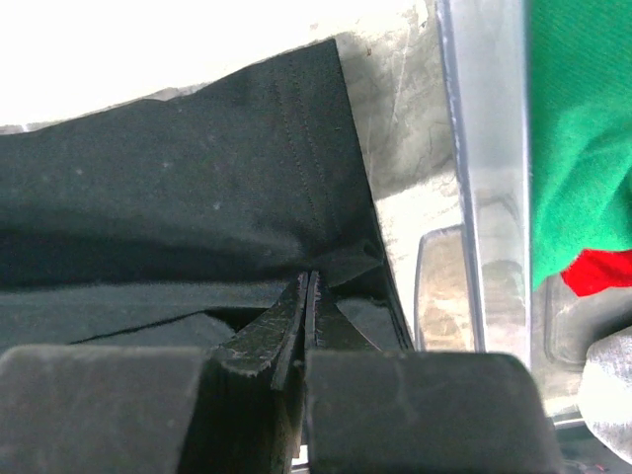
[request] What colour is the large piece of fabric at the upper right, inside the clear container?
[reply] Green
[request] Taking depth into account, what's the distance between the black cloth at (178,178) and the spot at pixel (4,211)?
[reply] 0.085m.
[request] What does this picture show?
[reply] A close view from above of a dark cloth on a pale, worn surface, with a gripper at the bottom edge and a clear plastic container holding colourful items on the right.
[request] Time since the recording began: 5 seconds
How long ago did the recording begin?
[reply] 5 seconds
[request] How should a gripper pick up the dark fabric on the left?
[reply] Pinch a raised fold or edge gently and lift it slowly so it doesn't slip or snag.
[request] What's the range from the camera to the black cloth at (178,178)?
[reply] 0.165m.
